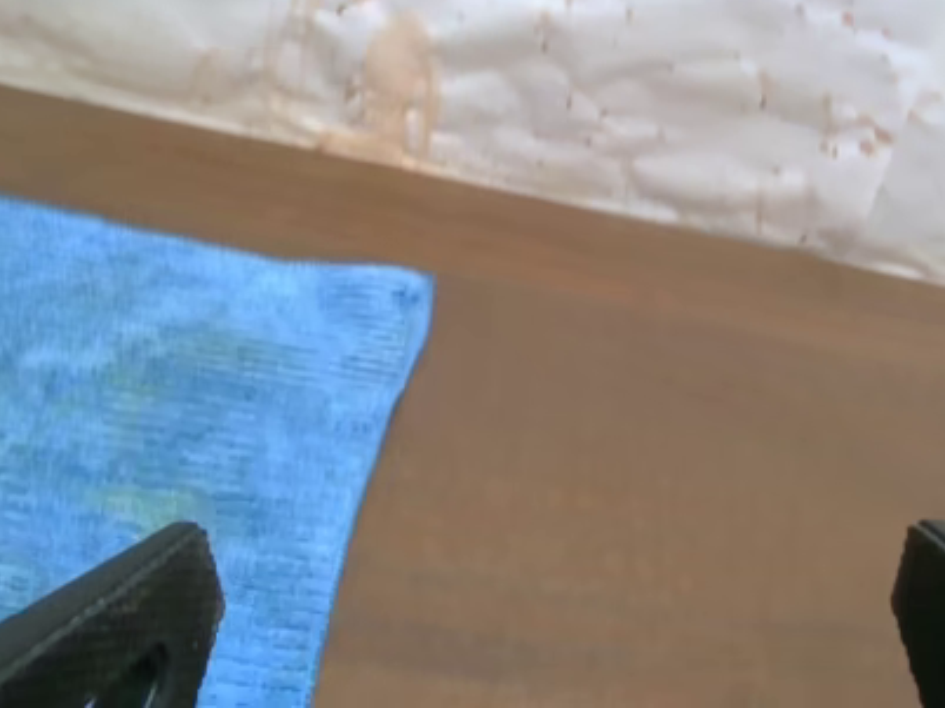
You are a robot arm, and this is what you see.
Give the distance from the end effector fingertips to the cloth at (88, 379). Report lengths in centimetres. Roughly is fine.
31cm
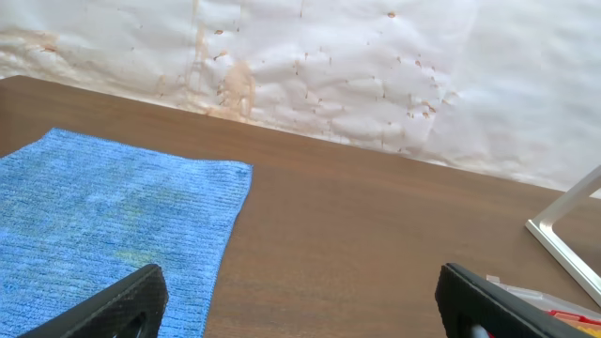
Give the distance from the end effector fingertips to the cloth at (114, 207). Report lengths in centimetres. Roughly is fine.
31cm
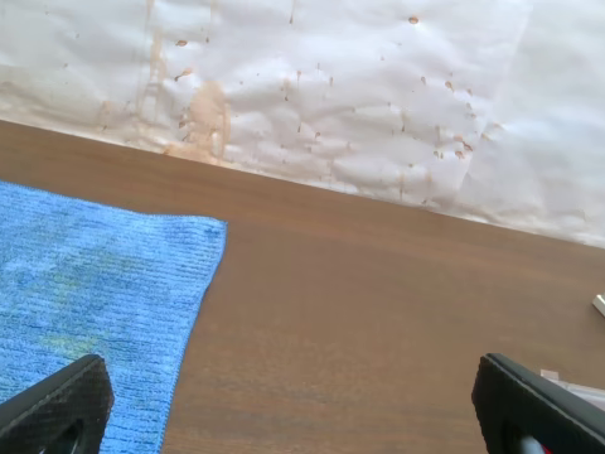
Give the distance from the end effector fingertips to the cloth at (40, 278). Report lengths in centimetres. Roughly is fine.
31cm
